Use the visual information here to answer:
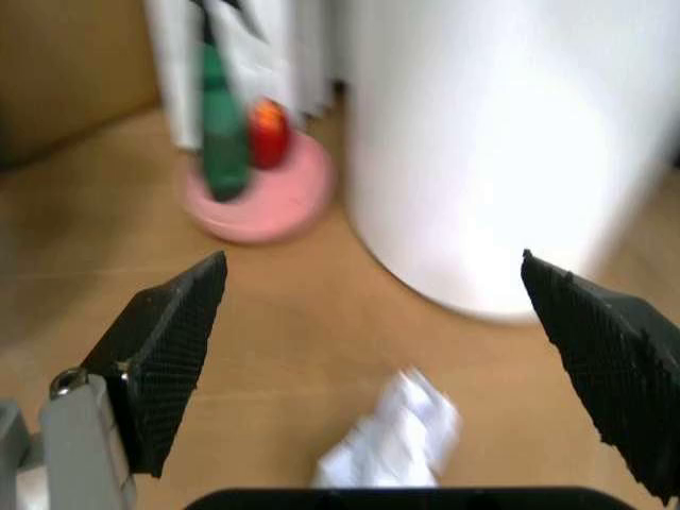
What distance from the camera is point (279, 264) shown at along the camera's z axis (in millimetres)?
432

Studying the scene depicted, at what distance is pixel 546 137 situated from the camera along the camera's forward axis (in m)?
0.269

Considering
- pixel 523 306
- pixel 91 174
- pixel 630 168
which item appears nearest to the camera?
pixel 630 168

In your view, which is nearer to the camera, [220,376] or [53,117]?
[220,376]

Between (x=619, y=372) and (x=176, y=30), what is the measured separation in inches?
22.11

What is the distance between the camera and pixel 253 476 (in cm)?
28.9

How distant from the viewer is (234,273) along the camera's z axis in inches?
16.54

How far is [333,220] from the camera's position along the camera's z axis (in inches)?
19.00

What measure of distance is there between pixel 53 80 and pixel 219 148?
1.031ft

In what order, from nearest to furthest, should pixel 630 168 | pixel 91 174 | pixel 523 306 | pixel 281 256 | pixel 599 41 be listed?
pixel 599 41 < pixel 630 168 < pixel 523 306 < pixel 281 256 < pixel 91 174

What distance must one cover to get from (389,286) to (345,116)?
1.117 feet

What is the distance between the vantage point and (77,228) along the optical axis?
45.5 centimetres

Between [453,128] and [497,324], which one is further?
[497,324]

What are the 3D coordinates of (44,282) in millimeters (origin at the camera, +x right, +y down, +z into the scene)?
(-347, 20, 402)

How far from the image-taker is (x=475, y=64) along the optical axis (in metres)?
0.263

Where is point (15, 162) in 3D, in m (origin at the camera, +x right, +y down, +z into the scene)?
(-0.505, -0.115, 0.531)

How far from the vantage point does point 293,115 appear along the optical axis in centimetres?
57.4

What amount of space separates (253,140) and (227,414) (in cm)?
30.0

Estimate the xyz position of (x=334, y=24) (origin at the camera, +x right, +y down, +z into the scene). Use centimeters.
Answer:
(-0.4, -33.3, 64.4)

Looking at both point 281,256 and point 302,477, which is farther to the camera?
point 281,256

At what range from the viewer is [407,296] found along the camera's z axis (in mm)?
408

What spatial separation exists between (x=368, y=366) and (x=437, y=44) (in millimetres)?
232

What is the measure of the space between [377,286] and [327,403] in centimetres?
13.1
